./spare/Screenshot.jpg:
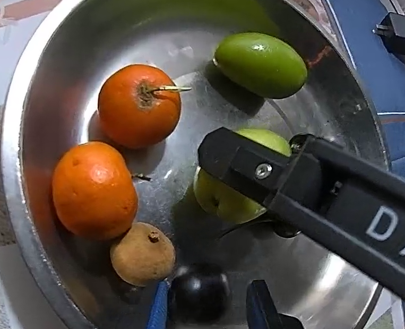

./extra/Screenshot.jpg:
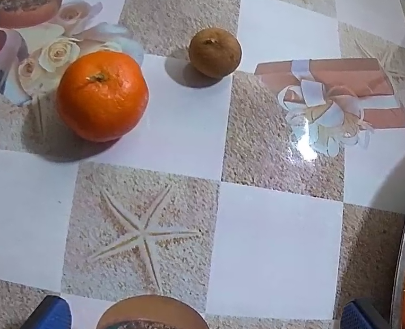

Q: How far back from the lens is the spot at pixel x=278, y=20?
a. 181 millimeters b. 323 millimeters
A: a. 181 millimeters
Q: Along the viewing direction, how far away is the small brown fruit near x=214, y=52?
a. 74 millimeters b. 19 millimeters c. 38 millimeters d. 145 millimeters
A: d. 145 millimeters
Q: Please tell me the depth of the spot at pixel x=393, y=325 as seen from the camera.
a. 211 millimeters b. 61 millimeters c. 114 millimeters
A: c. 114 millimeters
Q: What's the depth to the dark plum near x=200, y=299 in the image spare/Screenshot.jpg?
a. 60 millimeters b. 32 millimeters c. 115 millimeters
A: c. 115 millimeters
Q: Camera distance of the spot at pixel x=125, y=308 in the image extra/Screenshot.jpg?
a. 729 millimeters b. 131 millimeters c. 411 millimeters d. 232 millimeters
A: b. 131 millimeters
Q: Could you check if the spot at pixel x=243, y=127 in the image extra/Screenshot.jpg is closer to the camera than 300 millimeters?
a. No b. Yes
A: b. Yes
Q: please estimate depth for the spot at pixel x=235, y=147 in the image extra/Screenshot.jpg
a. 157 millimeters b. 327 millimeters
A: a. 157 millimeters
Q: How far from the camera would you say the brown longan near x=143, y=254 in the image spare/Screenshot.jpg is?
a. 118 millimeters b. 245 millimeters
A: a. 118 millimeters
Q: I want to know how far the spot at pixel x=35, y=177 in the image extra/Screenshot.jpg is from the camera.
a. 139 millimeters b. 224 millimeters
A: a. 139 millimeters
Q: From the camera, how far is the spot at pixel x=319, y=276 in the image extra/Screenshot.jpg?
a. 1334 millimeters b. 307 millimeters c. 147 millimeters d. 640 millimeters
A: c. 147 millimeters
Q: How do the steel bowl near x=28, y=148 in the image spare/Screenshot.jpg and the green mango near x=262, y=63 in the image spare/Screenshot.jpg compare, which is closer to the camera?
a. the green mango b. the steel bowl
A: b. the steel bowl
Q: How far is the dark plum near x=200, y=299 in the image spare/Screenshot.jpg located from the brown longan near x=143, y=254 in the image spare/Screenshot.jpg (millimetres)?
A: 28 millimeters
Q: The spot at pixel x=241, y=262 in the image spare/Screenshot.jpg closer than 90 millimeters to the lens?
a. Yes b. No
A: b. No
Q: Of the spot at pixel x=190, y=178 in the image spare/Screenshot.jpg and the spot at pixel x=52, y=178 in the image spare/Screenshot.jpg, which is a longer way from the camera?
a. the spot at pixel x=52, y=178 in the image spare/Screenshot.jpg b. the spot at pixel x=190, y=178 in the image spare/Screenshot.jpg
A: b. the spot at pixel x=190, y=178 in the image spare/Screenshot.jpg
